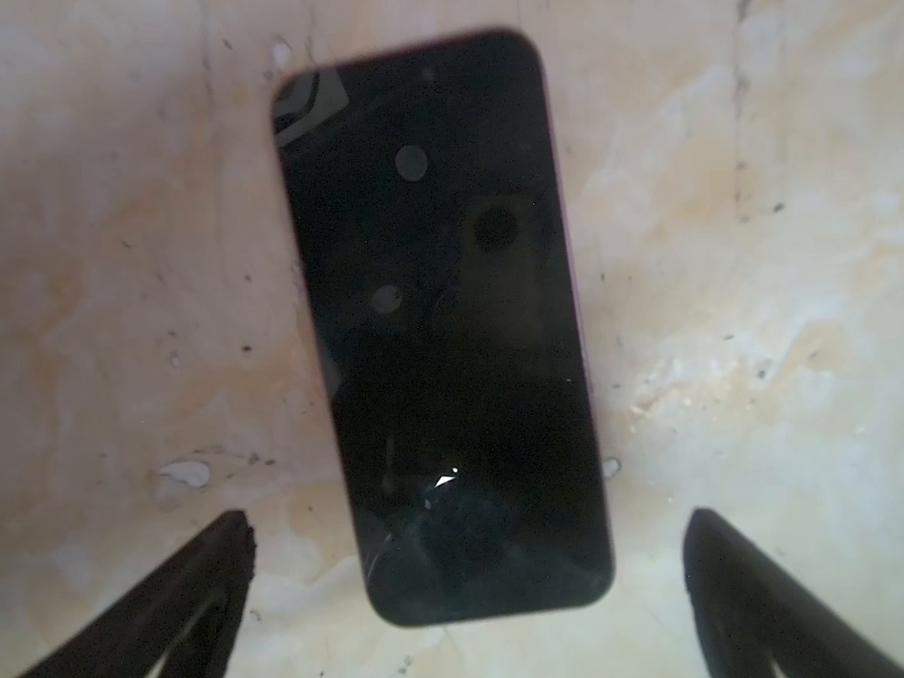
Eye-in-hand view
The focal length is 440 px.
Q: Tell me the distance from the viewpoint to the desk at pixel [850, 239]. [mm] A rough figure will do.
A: 118 mm
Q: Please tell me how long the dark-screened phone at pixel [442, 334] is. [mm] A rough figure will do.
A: 156 mm
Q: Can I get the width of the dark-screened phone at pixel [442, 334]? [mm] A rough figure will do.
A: 75 mm
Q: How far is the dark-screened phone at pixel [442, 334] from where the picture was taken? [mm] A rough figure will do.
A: 126 mm
